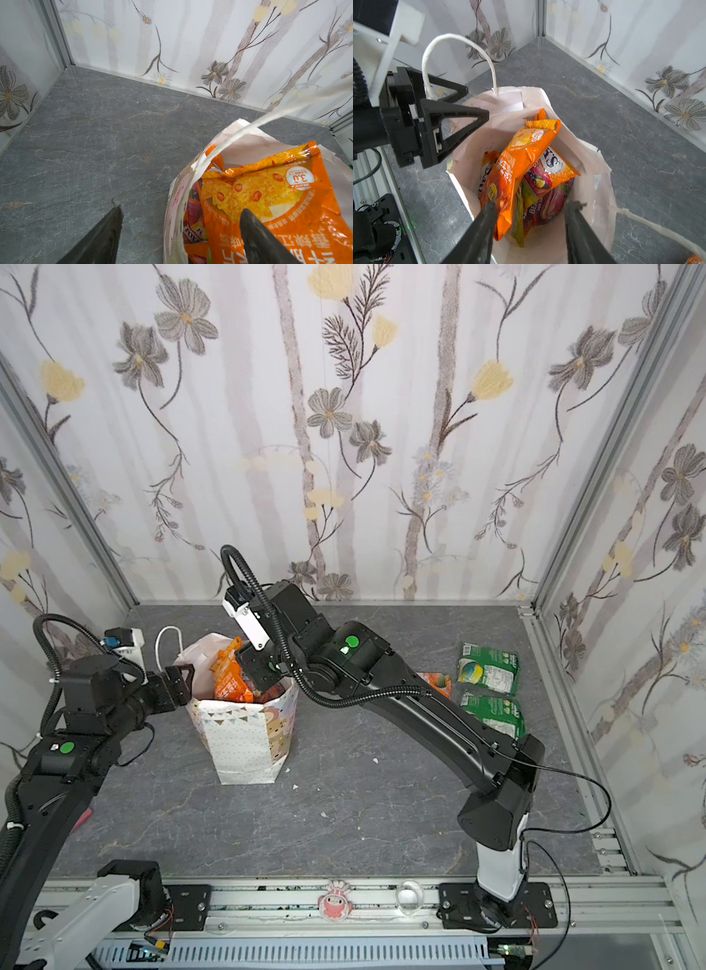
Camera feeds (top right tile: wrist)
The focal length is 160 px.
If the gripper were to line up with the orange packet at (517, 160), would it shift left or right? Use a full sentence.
Relative to the end effector, the orange packet at (517, 160) falls on the left.
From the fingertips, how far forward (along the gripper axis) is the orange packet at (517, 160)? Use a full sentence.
Ignoring sideways offset, the orange packet at (517, 160) is ahead of the fingertips along the tool axis by 10.0 centimeters.
